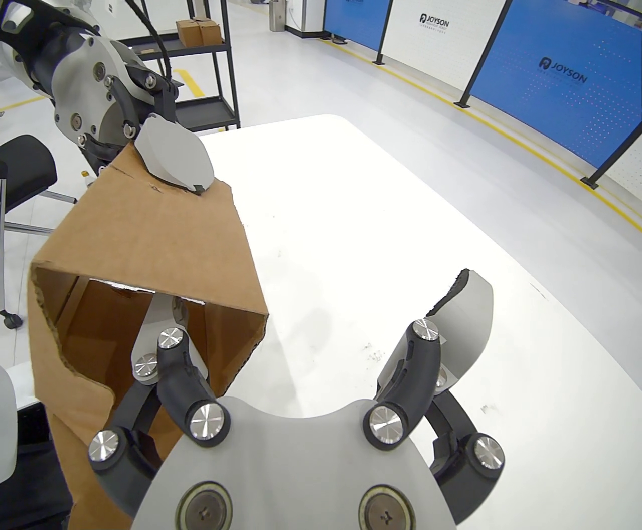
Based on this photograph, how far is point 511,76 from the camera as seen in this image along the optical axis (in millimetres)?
1816

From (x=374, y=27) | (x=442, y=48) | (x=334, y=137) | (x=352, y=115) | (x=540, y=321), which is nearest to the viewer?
(x=540, y=321)

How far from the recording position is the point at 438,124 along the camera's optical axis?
1.980 meters

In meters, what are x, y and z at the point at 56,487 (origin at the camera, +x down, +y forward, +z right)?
(0.480, 0.474, -0.530)

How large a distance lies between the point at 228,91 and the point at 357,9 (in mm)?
2234

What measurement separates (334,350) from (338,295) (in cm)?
7.5

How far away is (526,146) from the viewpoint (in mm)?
1858

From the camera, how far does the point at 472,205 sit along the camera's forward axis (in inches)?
55.53

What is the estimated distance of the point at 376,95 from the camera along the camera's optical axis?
7.360ft

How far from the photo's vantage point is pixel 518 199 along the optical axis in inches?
57.59

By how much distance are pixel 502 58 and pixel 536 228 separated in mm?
1687

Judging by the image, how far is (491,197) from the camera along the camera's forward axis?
4.785ft

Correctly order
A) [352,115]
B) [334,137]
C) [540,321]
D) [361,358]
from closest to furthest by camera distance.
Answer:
[361,358] < [540,321] < [334,137] < [352,115]

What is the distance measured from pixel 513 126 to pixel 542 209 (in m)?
1.107

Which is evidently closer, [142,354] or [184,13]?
[142,354]

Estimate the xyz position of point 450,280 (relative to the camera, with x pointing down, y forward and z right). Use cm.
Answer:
(2.5, 35.7, 22.6)

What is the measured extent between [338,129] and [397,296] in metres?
0.470

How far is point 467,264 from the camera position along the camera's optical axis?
0.375 m

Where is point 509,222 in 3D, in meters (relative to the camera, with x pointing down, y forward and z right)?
(-0.259, 1.342, 1.242)

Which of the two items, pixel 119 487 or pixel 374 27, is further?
pixel 374 27

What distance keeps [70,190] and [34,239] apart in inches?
13.81

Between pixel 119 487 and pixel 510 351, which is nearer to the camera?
pixel 119 487

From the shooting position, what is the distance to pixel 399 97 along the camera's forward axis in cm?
226.2
